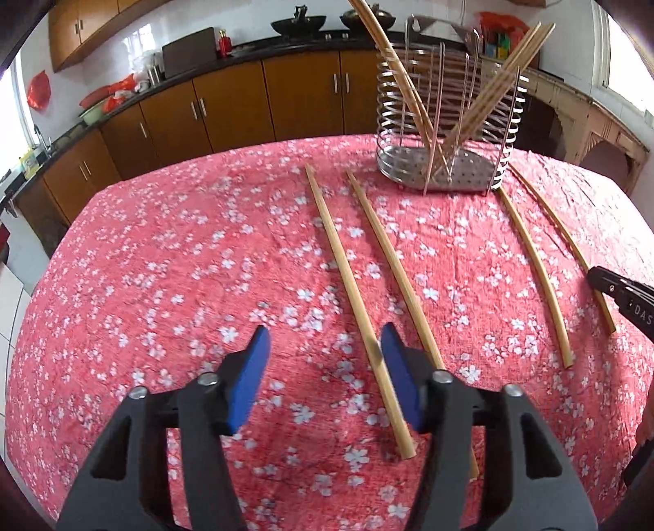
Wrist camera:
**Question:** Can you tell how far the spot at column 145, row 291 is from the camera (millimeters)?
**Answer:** 165 mm.

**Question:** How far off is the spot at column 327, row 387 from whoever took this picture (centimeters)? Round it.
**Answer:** 12 cm.

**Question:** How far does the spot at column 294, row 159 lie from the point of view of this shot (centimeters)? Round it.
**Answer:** 27 cm.

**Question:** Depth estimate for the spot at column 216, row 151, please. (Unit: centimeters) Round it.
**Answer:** 125 cm.

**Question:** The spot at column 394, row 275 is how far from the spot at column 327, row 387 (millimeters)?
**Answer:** 82 mm.

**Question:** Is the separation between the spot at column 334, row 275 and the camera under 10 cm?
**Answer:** No.

